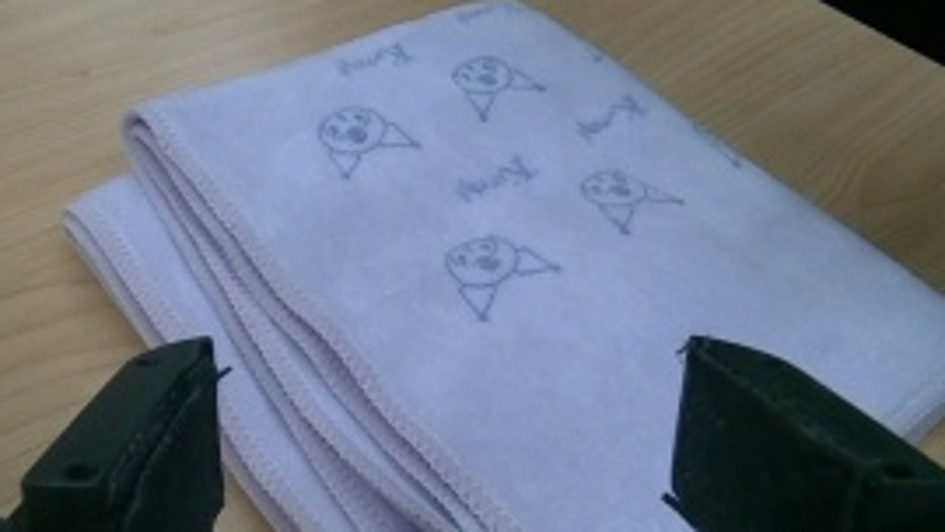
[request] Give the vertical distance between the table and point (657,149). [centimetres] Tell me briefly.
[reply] It's 2.5cm up.
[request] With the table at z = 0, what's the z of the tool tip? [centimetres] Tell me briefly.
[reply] The tips are 7.6cm up.
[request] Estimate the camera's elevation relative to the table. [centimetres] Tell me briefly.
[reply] The camera is at 17.1cm.
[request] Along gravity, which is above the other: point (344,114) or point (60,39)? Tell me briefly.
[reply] It's point (344,114).
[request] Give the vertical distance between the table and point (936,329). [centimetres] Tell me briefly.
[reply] Its height is 2.6cm.
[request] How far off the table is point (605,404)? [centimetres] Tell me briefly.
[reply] Its height is 2.4cm.
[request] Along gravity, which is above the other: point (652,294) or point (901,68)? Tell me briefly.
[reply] Point (652,294) is higher.
